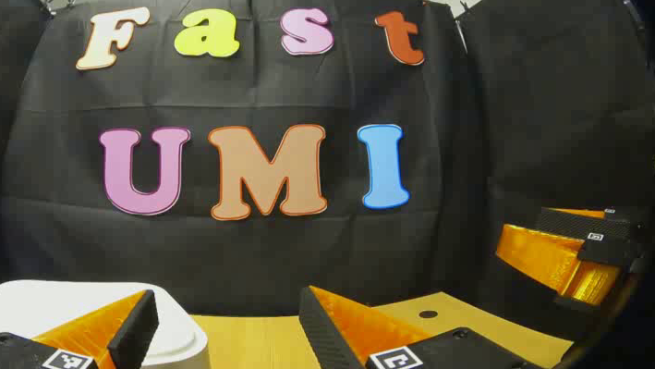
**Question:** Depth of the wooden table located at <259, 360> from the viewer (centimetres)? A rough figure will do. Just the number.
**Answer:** 51

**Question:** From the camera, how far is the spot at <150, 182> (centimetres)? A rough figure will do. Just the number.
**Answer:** 69

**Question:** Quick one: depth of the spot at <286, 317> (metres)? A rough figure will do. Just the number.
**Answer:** 0.75

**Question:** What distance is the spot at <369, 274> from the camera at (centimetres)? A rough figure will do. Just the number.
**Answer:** 86

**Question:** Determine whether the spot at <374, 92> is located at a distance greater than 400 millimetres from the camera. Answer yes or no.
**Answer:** Yes

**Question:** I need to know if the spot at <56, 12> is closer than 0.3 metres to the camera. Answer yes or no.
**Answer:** No

